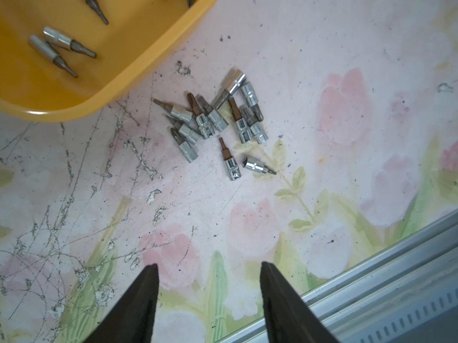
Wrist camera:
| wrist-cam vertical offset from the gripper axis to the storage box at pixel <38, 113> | Up 6.6 cm. |
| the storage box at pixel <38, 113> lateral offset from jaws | Left 8.8 cm. |
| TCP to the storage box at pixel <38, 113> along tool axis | 3.8 cm. |
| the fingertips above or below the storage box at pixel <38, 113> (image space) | Below. |
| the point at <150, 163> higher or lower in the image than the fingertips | Higher. |
